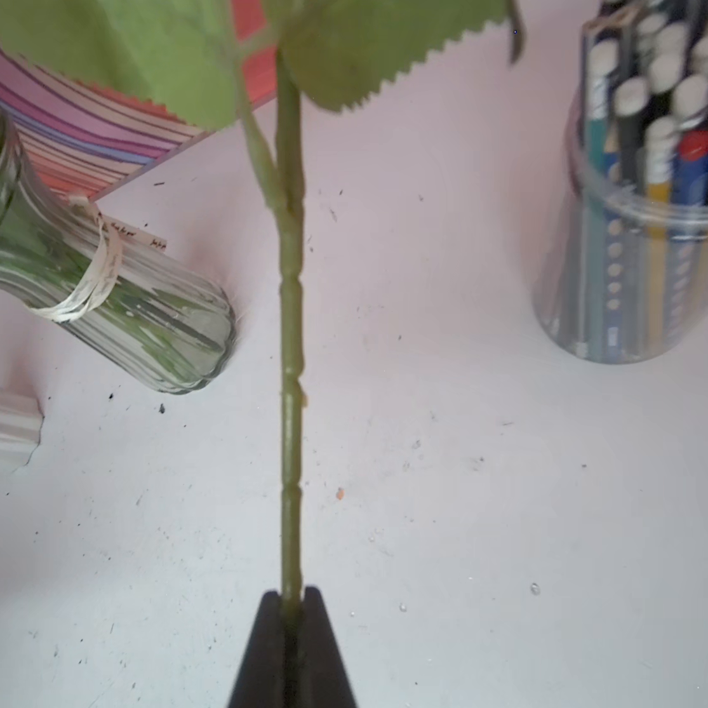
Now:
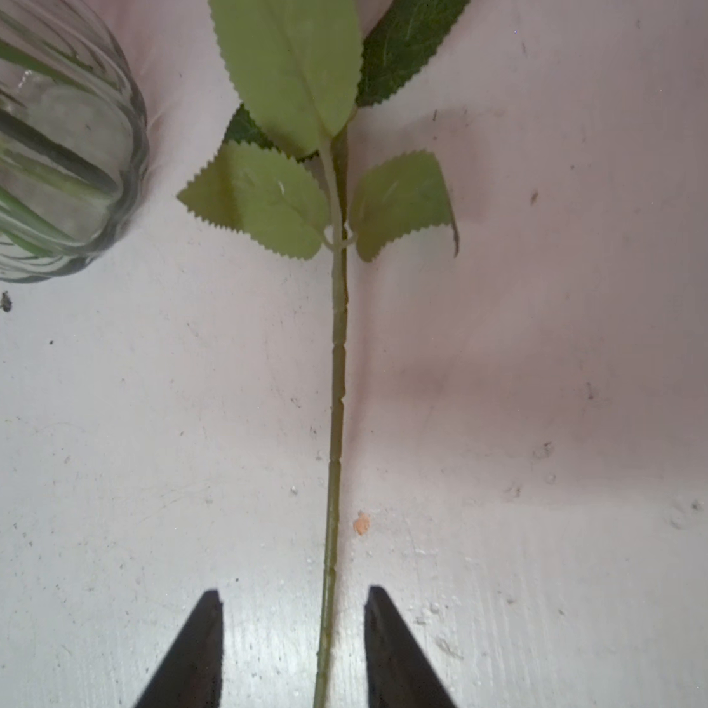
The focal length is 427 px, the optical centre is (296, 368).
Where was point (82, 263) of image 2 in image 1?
[205, 383]
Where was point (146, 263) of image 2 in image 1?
[234, 382]
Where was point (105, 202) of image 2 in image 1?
[217, 355]
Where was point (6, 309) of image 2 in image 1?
[162, 412]
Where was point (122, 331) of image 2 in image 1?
[222, 416]
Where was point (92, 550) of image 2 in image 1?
[202, 534]
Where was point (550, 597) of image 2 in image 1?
[429, 515]
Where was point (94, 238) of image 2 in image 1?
[211, 371]
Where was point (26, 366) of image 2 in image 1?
[171, 440]
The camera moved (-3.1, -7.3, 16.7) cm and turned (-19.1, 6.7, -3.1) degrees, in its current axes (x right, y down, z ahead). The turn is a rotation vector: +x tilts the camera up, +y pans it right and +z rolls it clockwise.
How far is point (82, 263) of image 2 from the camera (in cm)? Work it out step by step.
Match in image 1: (205, 383)
Lens distortion: small, but non-square pixels can throw off triangulation
Depth by eye ≈ 18.3 cm
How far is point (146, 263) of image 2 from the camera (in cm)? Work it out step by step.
Match in image 1: (234, 382)
Lens distortion: small, but non-square pixels can throw off triangulation
Depth by eye ≈ 18.0 cm
